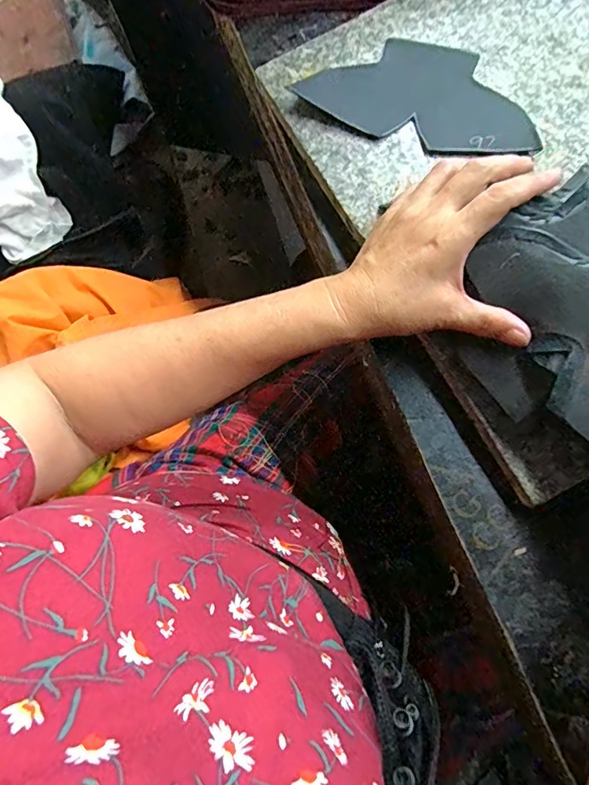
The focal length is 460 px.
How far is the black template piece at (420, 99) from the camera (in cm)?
37.3
